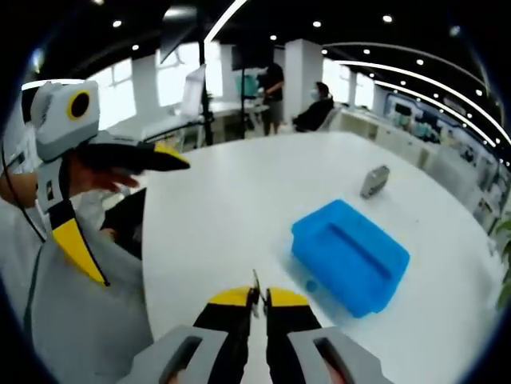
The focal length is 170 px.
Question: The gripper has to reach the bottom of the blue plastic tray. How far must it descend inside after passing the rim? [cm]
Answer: 5.0 centimeters

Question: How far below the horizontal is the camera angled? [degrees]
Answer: 34°

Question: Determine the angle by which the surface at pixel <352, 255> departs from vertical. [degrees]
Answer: 87°

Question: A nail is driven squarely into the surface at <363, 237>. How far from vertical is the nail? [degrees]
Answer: 81°

